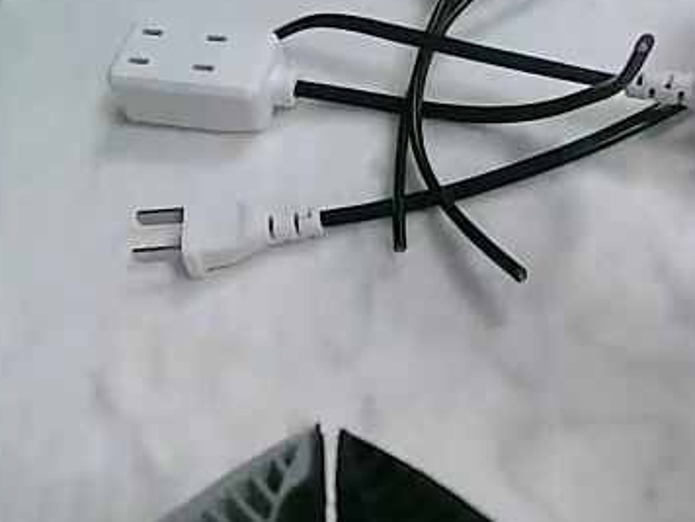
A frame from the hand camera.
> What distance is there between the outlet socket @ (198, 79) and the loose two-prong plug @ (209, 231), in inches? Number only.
2.0
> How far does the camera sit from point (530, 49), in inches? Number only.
10.4
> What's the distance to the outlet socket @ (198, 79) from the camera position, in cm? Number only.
26.3
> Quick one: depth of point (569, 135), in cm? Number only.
24.4
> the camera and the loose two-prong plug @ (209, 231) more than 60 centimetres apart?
no
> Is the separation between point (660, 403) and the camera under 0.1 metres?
no
